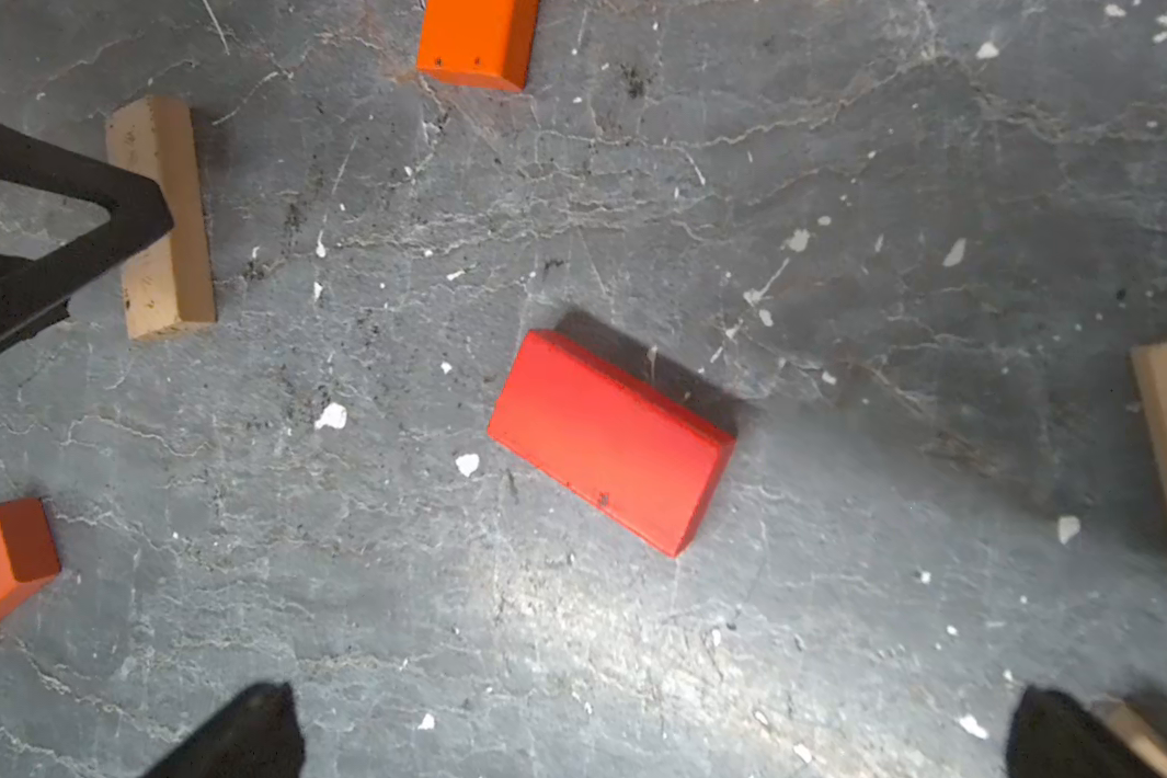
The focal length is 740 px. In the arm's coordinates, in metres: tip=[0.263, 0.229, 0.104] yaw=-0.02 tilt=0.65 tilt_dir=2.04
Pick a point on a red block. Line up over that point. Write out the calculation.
Red block: pixel (610, 438)
Where the gripper would land: (799, 557)
Offset right in the picture ≈ -0.045 m
Offset up in the picture ≈ 0.027 m
Picture right, in the arm's axes = (cos(yaw), sin(yaw)) = (cos(-0.02), sin(-0.02)) = (1.000, -0.020)
Picture up, in the arm's axes = (-sin(yaw), cos(yaw)) = (0.020, 1.000)
Move = offset right * picture right + offset up * picture up = -0.045 * (1.000, -0.020) + 0.027 * (0.020, 1.000) = (-0.044, 0.028) m
Target = tip + move = (0.263, 0.229) + (-0.044, 0.028) = (0.219, 0.257) m
Length of the move = sqrt((-0.044)^2 + 0.028^2) = 0.052 m
Already lined up (within 0.02 m)? 0.052 >= 0.02, so no
